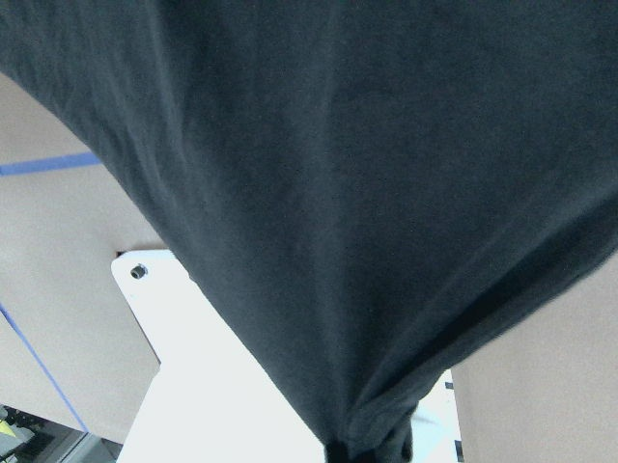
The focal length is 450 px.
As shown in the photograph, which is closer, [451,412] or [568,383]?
[568,383]

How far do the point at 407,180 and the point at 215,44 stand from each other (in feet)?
0.330

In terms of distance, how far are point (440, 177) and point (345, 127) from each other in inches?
1.71

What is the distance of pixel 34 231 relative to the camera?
0.407 meters

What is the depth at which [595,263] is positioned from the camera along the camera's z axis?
0.176m

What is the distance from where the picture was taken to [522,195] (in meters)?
0.172

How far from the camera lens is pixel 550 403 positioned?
27.2cm

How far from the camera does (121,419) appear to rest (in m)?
0.548

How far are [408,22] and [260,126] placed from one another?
2.90 inches

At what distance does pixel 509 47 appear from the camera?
0.159m

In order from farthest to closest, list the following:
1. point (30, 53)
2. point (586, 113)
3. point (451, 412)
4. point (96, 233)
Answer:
1. point (96, 233)
2. point (451, 412)
3. point (30, 53)
4. point (586, 113)

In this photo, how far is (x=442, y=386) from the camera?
0.974 ft

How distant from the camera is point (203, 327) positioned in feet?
1.136

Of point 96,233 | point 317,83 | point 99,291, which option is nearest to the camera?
point 317,83

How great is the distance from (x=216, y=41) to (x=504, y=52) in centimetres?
11.6

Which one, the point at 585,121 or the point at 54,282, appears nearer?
the point at 585,121

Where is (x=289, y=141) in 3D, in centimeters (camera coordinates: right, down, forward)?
(-0.9, -3.9, 19.6)

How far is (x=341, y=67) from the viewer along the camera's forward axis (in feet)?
0.575

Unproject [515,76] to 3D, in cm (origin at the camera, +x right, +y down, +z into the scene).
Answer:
(7.4, -5.6, 16.1)

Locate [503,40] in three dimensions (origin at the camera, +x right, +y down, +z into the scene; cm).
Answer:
(6.9, -6.8, 15.9)

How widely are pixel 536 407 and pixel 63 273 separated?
0.409 meters

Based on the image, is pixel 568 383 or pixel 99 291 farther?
pixel 99 291

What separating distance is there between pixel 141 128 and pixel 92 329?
311 millimetres
